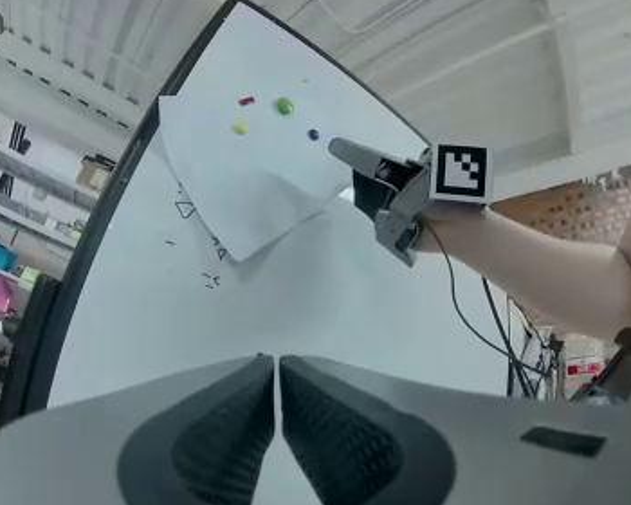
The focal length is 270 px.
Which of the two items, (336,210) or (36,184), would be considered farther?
(36,184)

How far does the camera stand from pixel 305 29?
1.491 meters

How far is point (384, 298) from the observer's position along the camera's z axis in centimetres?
48.1

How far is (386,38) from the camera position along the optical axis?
1.505 m

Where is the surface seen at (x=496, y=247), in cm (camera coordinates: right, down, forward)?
(17.8, 0.0, 24.7)

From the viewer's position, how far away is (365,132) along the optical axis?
1.790ft

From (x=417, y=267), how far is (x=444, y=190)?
337 millimetres

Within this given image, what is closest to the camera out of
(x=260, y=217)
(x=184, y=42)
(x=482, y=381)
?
(x=260, y=217)

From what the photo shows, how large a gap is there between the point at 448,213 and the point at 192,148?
0.315m

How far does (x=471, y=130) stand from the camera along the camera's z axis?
2195 mm

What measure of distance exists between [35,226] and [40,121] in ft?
4.308

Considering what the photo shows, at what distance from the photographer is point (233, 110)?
0.354 meters

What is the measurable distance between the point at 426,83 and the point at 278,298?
2199mm

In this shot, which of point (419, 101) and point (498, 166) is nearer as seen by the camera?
point (419, 101)

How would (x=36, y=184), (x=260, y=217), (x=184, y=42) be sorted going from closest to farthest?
1. (x=260, y=217)
2. (x=184, y=42)
3. (x=36, y=184)

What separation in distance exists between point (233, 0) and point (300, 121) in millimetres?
322

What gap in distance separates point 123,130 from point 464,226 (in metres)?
3.490

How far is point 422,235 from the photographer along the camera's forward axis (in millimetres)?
299

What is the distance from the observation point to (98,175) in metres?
1.935

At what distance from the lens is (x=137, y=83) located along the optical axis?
78.33 inches

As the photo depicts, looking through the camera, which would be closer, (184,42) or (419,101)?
(184,42)

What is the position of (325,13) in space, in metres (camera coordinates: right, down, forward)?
(0.111, -1.538, 1.368)

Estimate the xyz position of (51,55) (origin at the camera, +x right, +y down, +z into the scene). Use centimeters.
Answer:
(-262.3, -192.2, 150.1)
